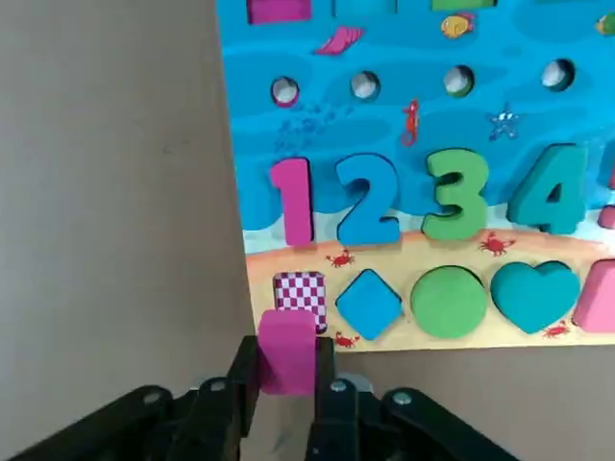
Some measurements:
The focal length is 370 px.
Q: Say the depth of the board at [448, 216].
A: Around 0.160 m
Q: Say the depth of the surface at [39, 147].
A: Around 0.167 m
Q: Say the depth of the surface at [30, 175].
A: Around 0.171 m
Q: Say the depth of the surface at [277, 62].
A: Around 0.147 m
